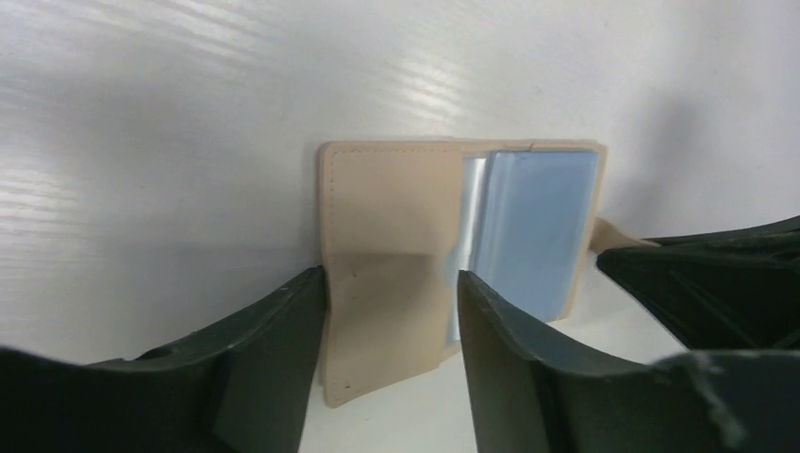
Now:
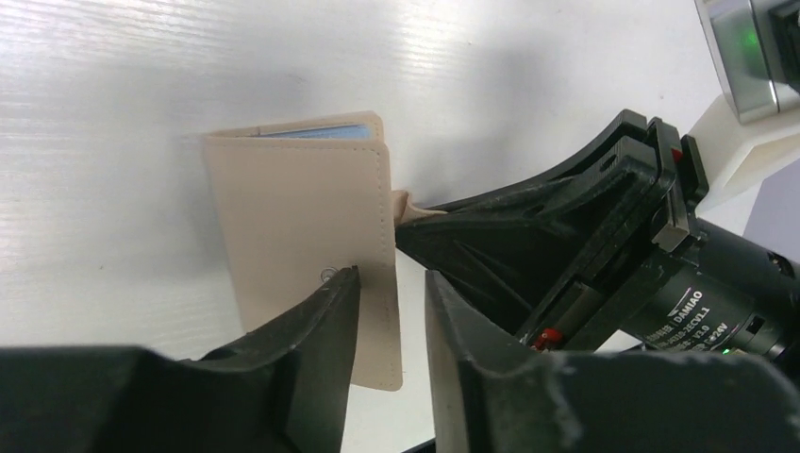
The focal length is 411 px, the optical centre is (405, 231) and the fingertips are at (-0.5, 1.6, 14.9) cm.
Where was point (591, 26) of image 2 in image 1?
[732, 92]
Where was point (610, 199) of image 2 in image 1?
out of view
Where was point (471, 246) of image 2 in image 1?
[689, 280]
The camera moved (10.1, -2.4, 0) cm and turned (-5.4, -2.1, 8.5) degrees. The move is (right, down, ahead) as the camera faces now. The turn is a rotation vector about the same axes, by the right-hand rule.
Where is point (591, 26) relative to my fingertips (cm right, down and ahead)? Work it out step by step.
In image 1: (732, 92)
Lens distortion: small
With the camera's turn undone = (732, 92) rotated by (5.4, 2.1, -8.5) degrees = (743, -10)
Parallax in x = 743 - 591 = 152 px
Pixels from centre = 743 - 405 = 338 px
Depth = (focal length * move right - pixels from centre * move ahead) / parallax = (411 * 10.1 - 338 * 0) / 152 = (4151.1 - 0) / 152 = 4151.1 / 152 = 27.3 cm
Right of the camera: about 12.5 cm
Down from the camera: about -13.8 cm
From the fingertips = (right, down, depth) - fingertips = (12.5, -13.8, 27.3) - (-0.5, 1.6, 14.9) = (13.0, -15.4, 12.4) cm
Between the fingers? no
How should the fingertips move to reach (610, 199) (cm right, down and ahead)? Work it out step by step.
In image 1: out of view, so can't triangulate
Depth: about 14.0 cm
Right of the camera = (x - centre x) * depth / focal length = (610 - 405) * 14.0 / 411 = 7.0 cm
Down from the camera = (y - centre y) * depth / focal length = (199 - 231) * 14.0 / 411 = -1.1 cm
From the fingertips = (right, down, depth) - fingertips = (7.0, -1.1, 14.0) - (-0.5, 1.6, 14.9) = (7.5, -2.7, -0.9) cm
Between the fingers? no
